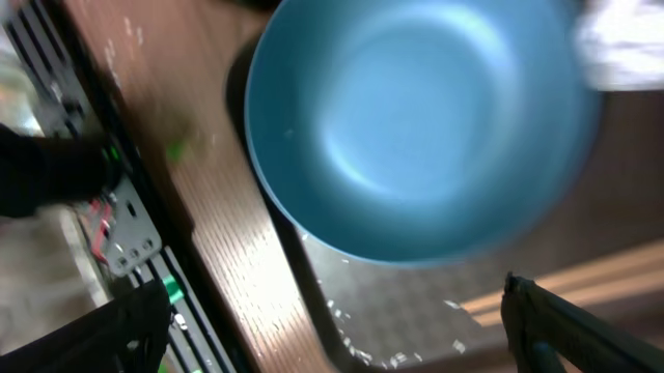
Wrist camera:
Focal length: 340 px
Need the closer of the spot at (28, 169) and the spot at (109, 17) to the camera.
spot at (28, 169)
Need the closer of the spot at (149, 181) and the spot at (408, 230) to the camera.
spot at (408, 230)
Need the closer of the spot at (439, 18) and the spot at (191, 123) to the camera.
spot at (439, 18)
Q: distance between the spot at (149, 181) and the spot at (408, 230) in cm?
24.2
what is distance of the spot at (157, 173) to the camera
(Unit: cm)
31.9
